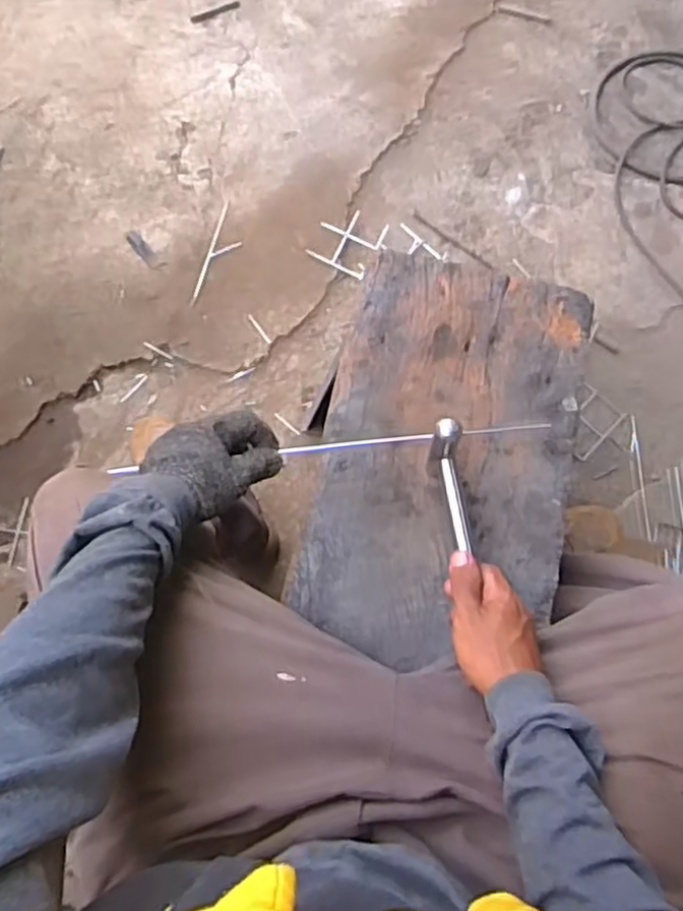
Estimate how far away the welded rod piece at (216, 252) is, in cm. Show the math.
Opposite edges: (228, 201), (193, 304)
Real size ≈ 18.7 cm
Apparent size = sqrt((228 - 193)^2 + (304 - 201)^2) = 109 px
Focal length ≈ 710 px
Distance from the camera = focal length * real size / apparent size = 710 * 18.7 / 109 = 121.8 cm
